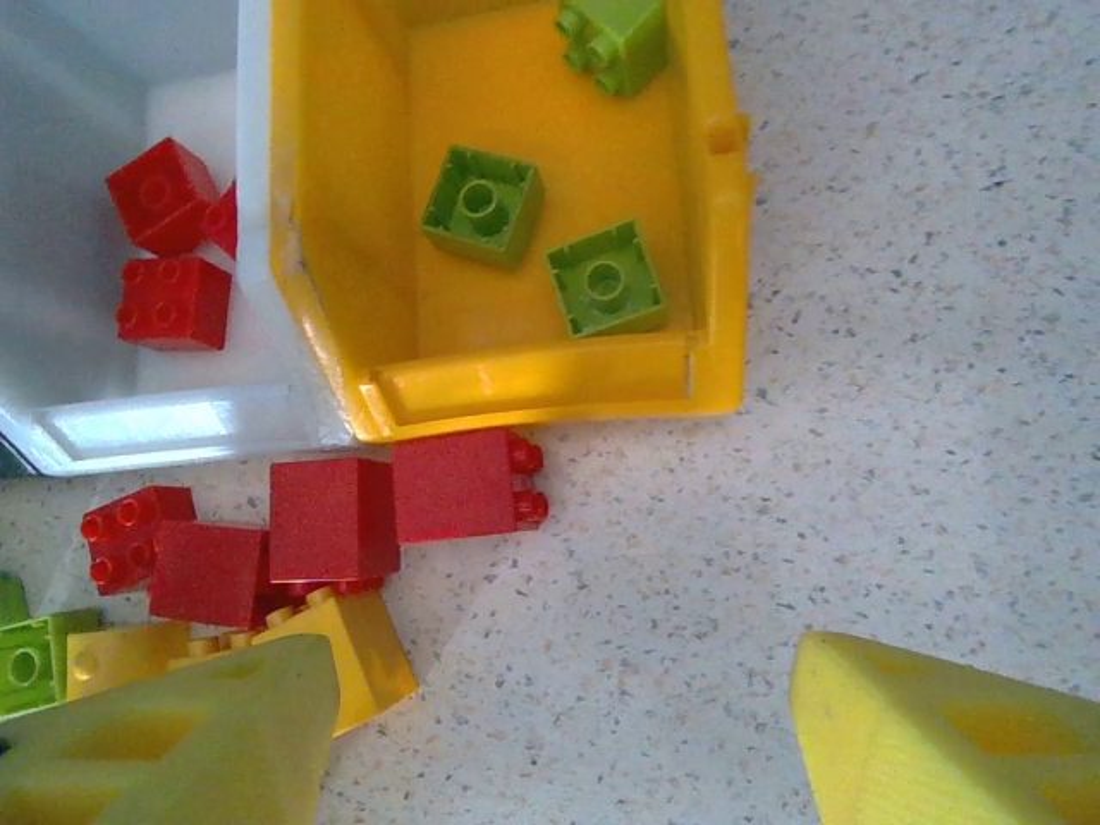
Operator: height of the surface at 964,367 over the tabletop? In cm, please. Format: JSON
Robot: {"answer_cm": 0.0}
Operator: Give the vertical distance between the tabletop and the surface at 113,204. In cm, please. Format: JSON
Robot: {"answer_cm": 1.7}
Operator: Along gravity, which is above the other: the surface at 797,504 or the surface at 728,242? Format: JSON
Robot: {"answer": "surface at 728,242"}
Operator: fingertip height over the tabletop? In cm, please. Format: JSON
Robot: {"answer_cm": 13.3}
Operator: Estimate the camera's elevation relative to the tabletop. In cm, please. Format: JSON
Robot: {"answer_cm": 22.8}
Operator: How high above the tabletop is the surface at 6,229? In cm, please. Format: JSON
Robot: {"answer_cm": 5.8}
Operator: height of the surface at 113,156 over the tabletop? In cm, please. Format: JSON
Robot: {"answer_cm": 1.7}
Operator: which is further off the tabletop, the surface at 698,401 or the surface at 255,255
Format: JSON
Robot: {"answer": "surface at 255,255"}
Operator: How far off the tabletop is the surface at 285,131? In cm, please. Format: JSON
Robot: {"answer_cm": 7.8}
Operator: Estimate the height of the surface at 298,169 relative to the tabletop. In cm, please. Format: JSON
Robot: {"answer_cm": 7.8}
